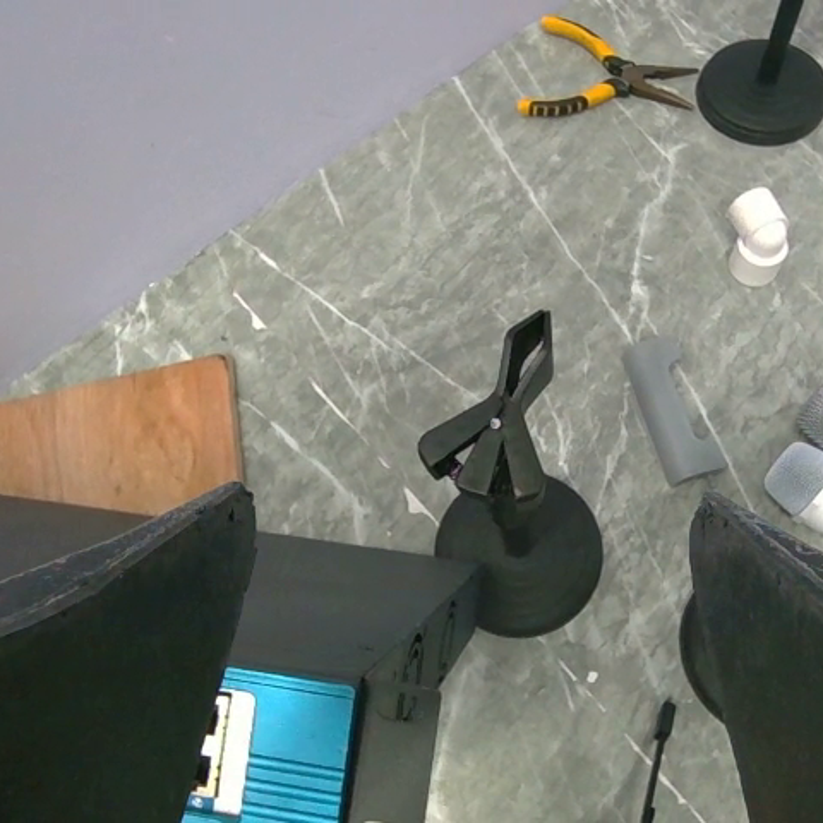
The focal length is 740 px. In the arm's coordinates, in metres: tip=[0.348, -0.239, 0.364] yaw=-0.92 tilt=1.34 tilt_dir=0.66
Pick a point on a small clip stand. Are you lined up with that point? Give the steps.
Small clip stand: pixel (542, 547)
Where the gripper would land, going straight down: (520, 688)
Gap right in the image ≈ 0.016 m
Gap up in the image ≈ 0.083 m
Image right, in the arm's axes = (cos(yaw), sin(yaw)) = (cos(-0.92), sin(-0.92)) = (0.606, -0.796)
Image up, in the arm's axes = (-sin(yaw), cos(yaw)) = (0.796, 0.606)
Move = gap right · image right + gap up · image up = 0.016 · (0.606, -0.796) + 0.083 · (0.796, 0.606) = (0.076, 0.038) m
New position = tip + move = (0.348, -0.239) + (0.076, 0.038) = (0.424, -0.201) m
Distance to move = √(0.076² + 0.038²) = 0.085 m
Lined up (within 0.02 m)? 0.085 ≥ 0.02, so no
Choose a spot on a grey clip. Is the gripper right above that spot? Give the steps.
Grey clip: pixel (688, 455)
Where the gripper would land, going straight down: (520, 688)
Gap right in the image ≈ 0.114 m
Gap up in the image ≈ 0.145 m
Image right, in the arm's axes = (cos(yaw), sin(yaw)) = (cos(-0.92), sin(-0.92)) = (0.606, -0.796)
Image up, in the arm's axes = (-sin(yaw), cos(yaw)) = (0.796, 0.606)
Move = gap right · image right + gap up · image up = 0.114 · (0.606, -0.796) + 0.145 · (0.796, 0.606) = (0.185, -0.003) m
New position = tip + move = (0.348, -0.239) + (0.185, -0.003) = (0.533, -0.242) m
Distance to move = √(0.185² + (-0.003)²) = 0.185 m
Lined up (within 0.02 m)? 0.185 ≥ 0.02, so no
